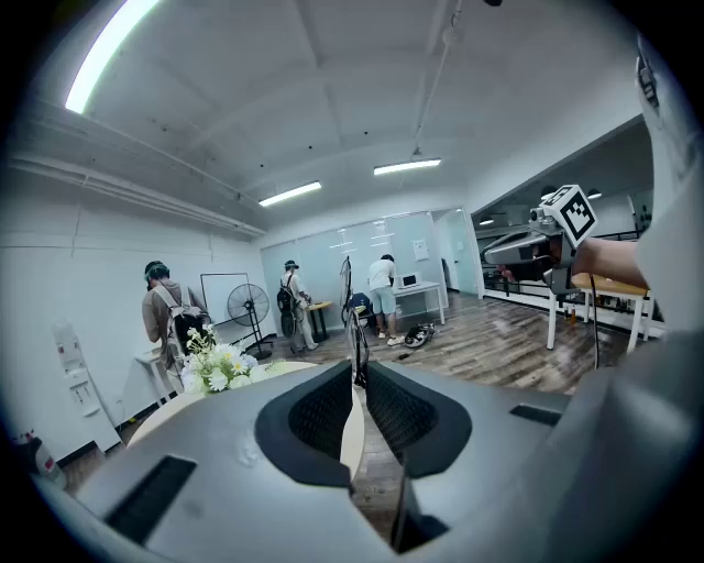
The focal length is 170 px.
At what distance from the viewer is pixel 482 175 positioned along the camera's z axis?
107.41 inches

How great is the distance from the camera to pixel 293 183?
10.950ft

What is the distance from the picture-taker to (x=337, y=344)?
2.930 meters

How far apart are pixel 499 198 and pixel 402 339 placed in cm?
334.0

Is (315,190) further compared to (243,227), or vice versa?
(315,190)

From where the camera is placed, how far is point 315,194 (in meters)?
3.749

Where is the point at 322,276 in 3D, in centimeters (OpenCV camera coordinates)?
(-75.1, -9.5, 382.3)

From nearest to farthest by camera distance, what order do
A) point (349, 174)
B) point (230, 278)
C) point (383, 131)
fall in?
point (383, 131)
point (230, 278)
point (349, 174)

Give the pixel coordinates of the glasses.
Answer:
[350, 300]

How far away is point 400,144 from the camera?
269.7 cm

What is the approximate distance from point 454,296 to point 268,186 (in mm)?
5547

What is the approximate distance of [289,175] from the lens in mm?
3054

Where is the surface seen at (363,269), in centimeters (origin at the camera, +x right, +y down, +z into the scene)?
(19.2, -24.2, 373.8)

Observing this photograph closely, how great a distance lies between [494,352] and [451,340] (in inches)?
25.55

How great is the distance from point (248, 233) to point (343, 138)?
9.742 feet

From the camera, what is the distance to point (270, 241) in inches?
154.29

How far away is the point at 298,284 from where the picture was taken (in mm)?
2759

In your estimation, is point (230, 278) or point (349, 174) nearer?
point (230, 278)
